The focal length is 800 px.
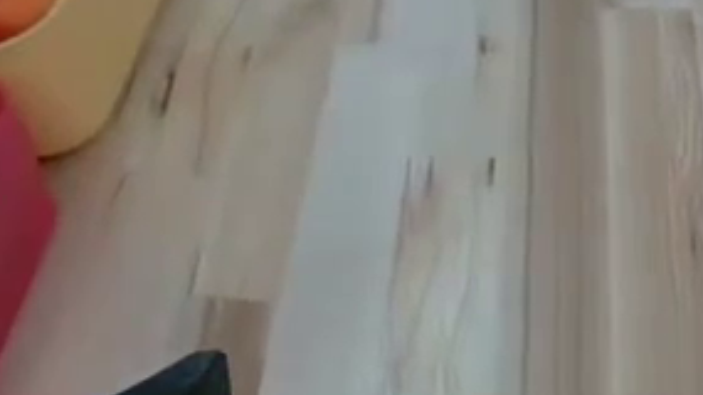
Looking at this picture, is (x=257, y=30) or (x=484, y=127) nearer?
(x=484, y=127)

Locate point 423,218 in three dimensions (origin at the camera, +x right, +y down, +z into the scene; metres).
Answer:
(0.031, 0.009, 0.340)

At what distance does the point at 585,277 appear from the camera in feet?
1.023

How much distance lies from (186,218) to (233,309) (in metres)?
0.054

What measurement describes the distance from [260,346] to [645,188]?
17.3 centimetres

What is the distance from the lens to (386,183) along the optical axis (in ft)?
1.160

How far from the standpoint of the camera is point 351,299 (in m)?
0.320

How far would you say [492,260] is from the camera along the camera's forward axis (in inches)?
12.70

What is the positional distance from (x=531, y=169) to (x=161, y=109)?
181mm

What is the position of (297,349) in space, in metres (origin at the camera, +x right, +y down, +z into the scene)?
(-0.021, 0.059, 0.311)

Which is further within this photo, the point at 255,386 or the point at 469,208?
the point at 469,208

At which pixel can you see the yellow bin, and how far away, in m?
(107, 48), 0.380 m

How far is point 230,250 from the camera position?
0.343 metres

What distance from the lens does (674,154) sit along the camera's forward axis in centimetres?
34.2

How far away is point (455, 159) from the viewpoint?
1.168 feet

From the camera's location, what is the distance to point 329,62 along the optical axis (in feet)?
1.322

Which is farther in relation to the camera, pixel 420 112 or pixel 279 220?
pixel 420 112

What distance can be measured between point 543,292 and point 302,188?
11.6cm
